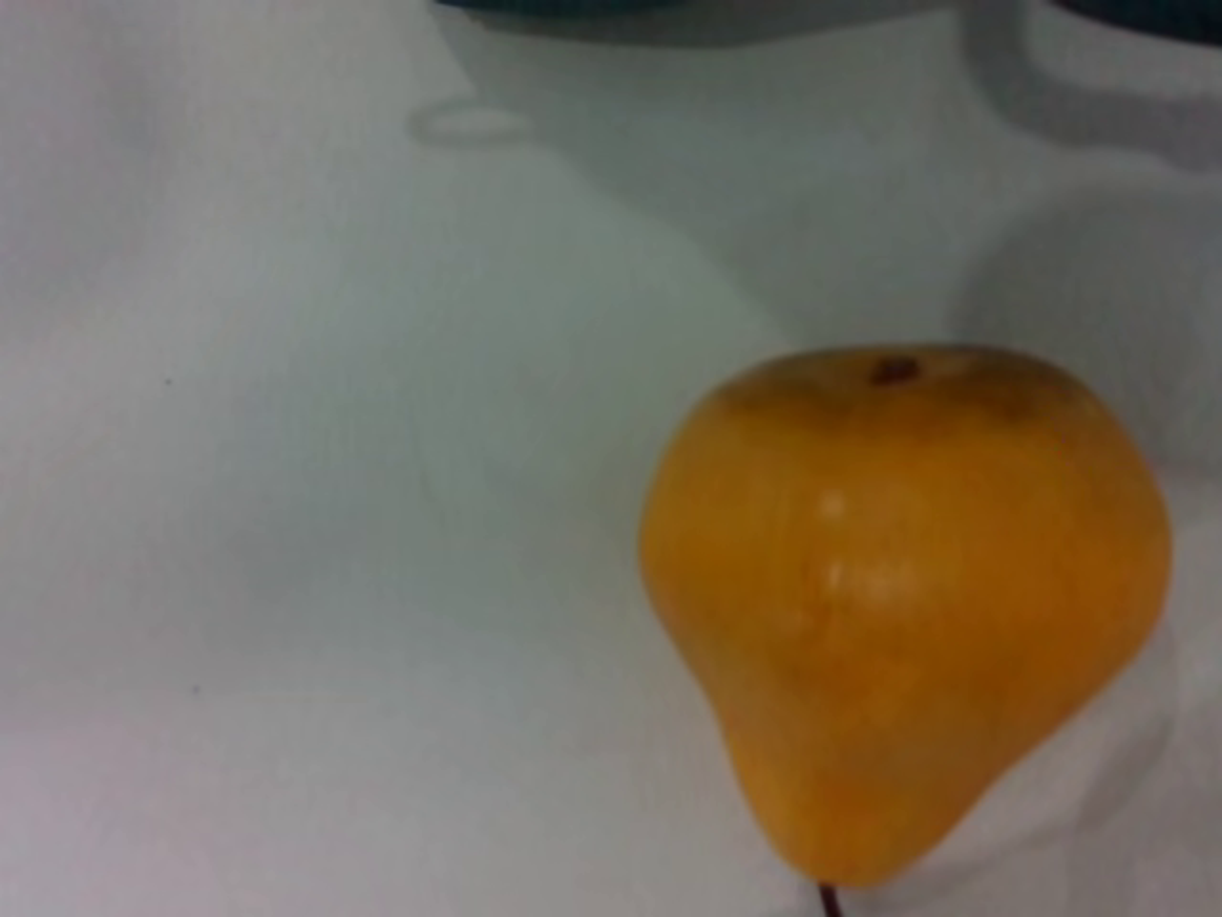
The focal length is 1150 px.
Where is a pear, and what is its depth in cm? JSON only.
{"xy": [898, 595], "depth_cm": 15.2}
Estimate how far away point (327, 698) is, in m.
0.223
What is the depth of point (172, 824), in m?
0.222
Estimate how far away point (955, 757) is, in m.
0.165
